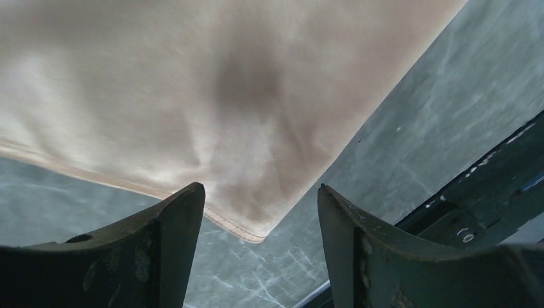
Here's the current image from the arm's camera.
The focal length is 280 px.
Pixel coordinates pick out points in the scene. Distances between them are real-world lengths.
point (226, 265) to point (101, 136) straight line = 0.14 meters
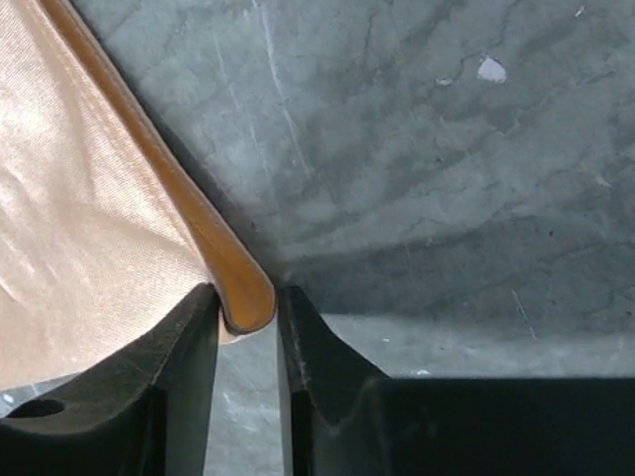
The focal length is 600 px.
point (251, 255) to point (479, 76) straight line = 0.07 meters
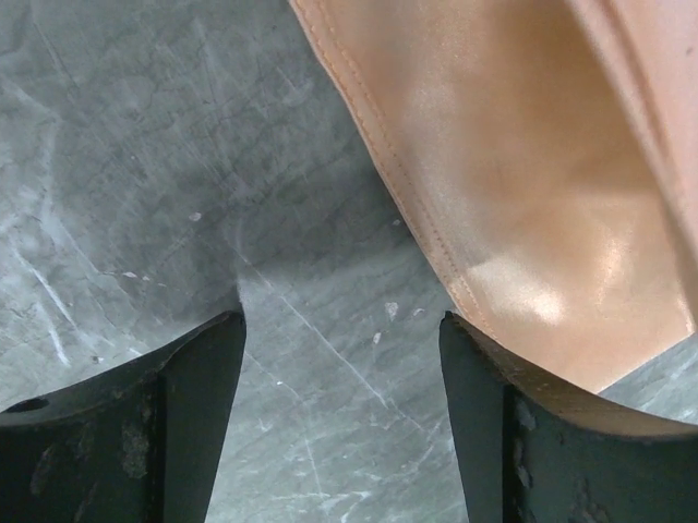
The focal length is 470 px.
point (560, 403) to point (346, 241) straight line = 0.08 meters
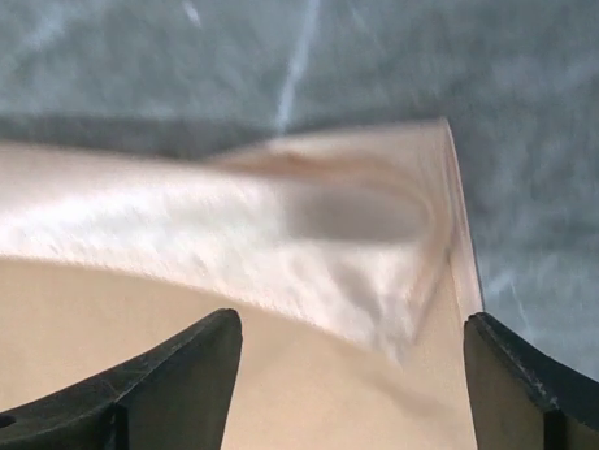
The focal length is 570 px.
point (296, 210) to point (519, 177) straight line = 0.07 meters
